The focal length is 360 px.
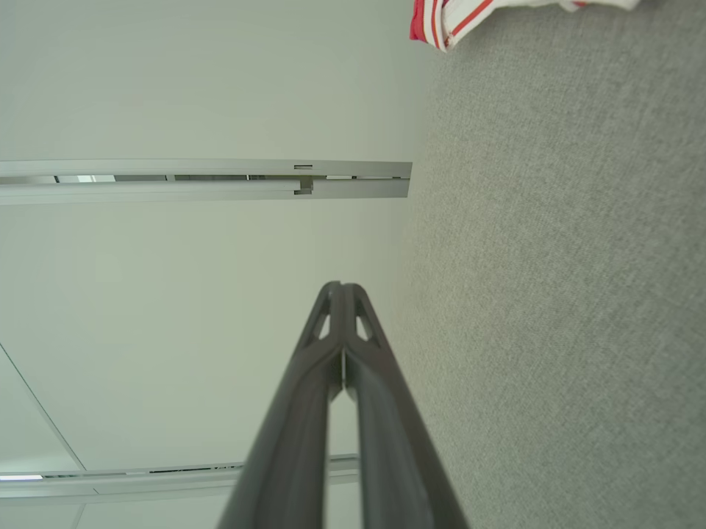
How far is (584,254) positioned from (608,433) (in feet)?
0.245

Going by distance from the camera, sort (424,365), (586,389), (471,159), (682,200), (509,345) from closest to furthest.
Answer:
(682,200)
(586,389)
(509,345)
(471,159)
(424,365)

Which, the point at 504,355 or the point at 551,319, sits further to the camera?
the point at 504,355

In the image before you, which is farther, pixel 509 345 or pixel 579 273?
pixel 509 345

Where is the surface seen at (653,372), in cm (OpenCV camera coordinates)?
(10.7, 3.9, 13.3)

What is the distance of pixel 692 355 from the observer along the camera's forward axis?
0.120 metres

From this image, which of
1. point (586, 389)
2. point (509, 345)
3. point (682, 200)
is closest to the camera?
point (682, 200)

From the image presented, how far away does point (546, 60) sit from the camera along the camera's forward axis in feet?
0.594

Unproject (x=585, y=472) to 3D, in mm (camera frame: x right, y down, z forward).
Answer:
(104, 93, 166)

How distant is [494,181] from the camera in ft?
0.757

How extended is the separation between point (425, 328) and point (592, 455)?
19.9 centimetres

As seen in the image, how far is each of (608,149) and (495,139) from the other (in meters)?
0.088

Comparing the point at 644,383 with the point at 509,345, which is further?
the point at 509,345

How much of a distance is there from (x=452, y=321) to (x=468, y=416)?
71 millimetres

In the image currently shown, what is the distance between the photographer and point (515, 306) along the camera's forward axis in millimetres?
212

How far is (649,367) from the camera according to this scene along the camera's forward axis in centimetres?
13.5

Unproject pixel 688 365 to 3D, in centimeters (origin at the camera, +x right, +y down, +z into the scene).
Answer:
(11.0, 3.3, 12.1)

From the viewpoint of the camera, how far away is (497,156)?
227 millimetres

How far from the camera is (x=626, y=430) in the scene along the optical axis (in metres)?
0.145

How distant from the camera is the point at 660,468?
0.433 ft

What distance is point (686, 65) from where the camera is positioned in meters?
0.117

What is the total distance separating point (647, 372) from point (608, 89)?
109mm

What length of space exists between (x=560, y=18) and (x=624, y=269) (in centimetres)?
12.1
